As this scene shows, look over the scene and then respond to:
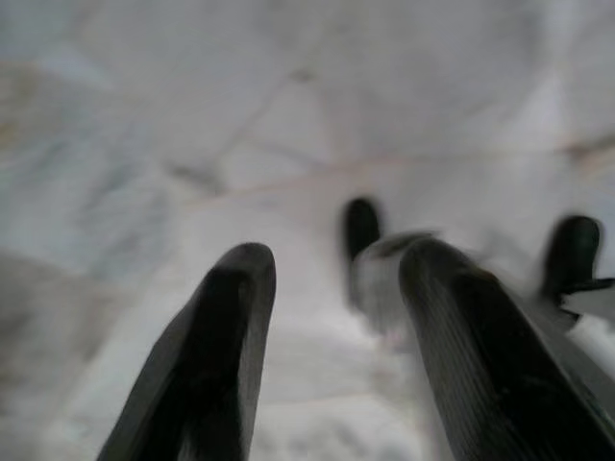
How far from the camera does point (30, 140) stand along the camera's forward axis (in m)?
0.794

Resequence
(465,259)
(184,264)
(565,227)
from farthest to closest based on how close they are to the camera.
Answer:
(184,264) > (565,227) > (465,259)

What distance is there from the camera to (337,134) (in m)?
0.651

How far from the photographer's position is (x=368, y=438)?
73.6 centimetres

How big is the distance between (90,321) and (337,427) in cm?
54.6

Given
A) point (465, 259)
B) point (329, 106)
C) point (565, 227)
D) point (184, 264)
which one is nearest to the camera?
point (465, 259)

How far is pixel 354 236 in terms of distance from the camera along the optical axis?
65.5 centimetres

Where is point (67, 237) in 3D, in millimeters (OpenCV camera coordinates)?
(-492, 21, 796)

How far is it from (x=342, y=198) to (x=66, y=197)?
21.92 inches

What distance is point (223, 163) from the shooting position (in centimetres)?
67.7

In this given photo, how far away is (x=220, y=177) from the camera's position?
2.229ft

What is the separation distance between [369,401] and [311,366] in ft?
0.415

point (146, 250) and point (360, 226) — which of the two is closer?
point (360, 226)

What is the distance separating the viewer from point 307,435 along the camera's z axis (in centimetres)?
74.4

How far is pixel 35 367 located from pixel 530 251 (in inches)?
39.79

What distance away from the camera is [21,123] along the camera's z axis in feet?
2.611

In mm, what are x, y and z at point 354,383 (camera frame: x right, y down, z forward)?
(81, 287, 720)

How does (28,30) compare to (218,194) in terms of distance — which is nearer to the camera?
(218,194)

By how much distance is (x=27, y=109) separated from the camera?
795mm

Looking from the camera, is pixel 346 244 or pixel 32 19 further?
pixel 32 19

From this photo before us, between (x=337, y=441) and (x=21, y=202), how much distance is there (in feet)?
2.591

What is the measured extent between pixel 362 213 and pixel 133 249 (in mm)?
453

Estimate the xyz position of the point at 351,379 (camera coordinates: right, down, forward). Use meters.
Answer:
(0.076, 0.280, 0.719)
